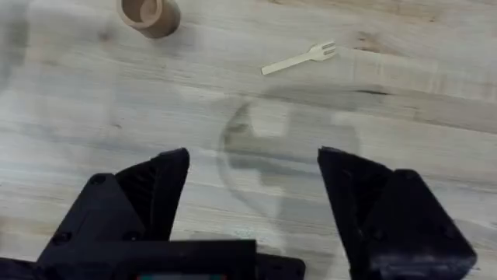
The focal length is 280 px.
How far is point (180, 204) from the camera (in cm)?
44.4
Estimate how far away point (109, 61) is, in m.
0.421
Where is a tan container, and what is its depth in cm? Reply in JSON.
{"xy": [149, 22], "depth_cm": 35.9}
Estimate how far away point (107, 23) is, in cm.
41.5
